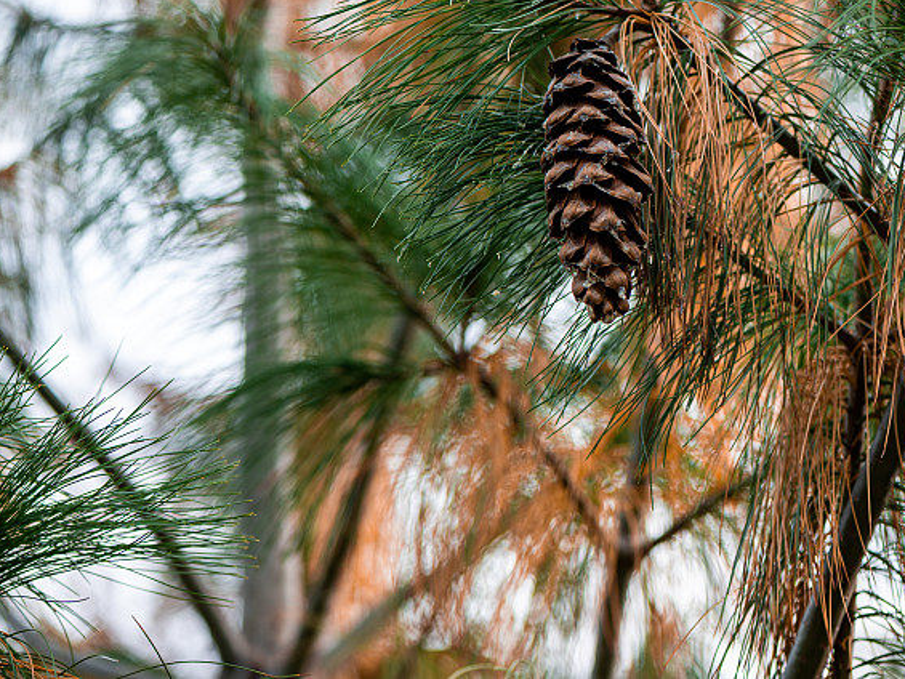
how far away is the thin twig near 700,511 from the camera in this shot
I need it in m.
1.44 metres.
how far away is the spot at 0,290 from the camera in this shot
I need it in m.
1.92 metres.
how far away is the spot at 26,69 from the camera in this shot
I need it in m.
1.85 metres.
